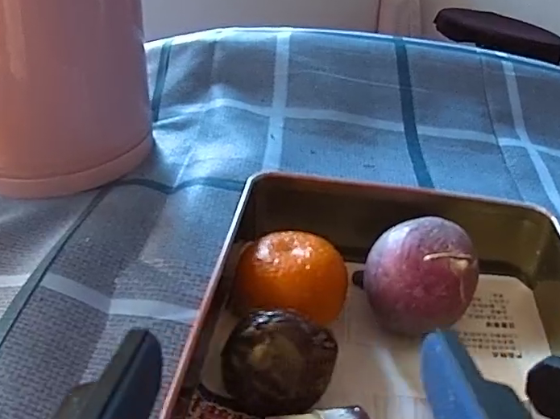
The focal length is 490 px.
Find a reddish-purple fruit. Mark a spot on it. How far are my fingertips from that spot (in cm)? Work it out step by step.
Where the fingertips would meet: pixel (288, 340), depth ~ 13.1 cm
Reddish-purple fruit: pixel (422, 269), depth ~ 18.3 cm
Forward = object depth - fingertip depth = 18.3 - 13.1 = 5.2 cm
Right of the fingertips ~ 5.1 cm
Down from the fingertips ~ -1.3 cm
Straight-line distance = sqrt(forward**2 + right**2 + down**2) = sqrt(5.2**2 + 5.1**2 + (-1.3)**2) = 7.4 cm
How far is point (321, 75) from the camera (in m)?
0.392
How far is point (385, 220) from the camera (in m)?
0.236
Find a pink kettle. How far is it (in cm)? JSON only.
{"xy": [46, 95], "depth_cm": 26.2}
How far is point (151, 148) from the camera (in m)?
0.339
